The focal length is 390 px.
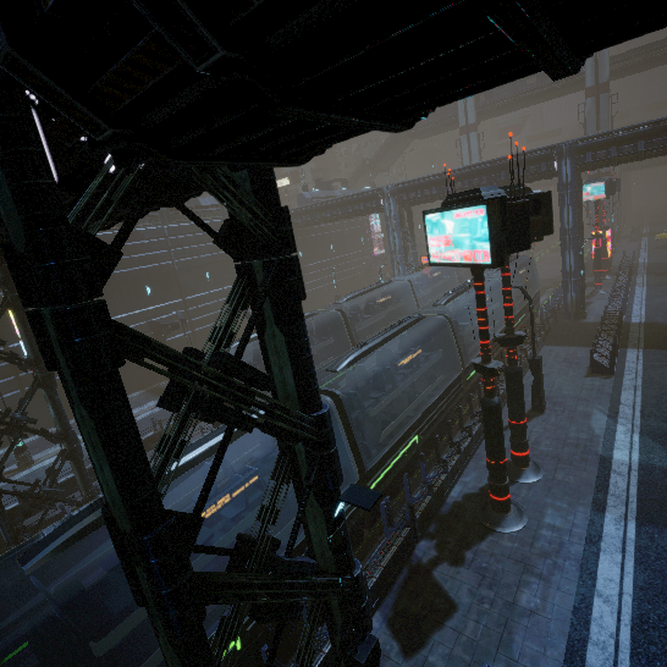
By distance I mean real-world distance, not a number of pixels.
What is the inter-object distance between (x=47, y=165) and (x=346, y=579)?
22.8ft

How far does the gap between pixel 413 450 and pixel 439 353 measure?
4.27 meters

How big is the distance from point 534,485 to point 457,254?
8510 millimetres

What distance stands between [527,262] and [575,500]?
2192 centimetres

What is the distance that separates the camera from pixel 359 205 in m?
35.6

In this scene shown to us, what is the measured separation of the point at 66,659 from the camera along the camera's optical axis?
6830 mm

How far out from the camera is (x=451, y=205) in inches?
371

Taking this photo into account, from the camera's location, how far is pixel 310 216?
3958 centimetres

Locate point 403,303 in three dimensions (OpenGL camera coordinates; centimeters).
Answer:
(500, 216, -2736)

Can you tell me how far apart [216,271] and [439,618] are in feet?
105

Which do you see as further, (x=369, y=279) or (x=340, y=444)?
(x=369, y=279)

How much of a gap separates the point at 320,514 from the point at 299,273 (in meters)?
4.01

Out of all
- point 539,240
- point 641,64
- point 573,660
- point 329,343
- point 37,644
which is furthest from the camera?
point 641,64

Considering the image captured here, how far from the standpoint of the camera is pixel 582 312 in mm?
27519

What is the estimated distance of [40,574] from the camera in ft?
45.6

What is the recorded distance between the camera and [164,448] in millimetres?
4992

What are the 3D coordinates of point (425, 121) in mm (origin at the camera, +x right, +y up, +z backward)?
(12917, 29584, -53108)

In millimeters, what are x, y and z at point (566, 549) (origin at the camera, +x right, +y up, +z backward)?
(6270, -5772, -10457)

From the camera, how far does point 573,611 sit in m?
8.93

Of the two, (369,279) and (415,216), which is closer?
(369,279)

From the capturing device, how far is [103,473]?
4.21 meters

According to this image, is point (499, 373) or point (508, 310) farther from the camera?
point (508, 310)

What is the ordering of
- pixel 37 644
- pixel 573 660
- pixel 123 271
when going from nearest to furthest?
pixel 37 644 < pixel 573 660 < pixel 123 271
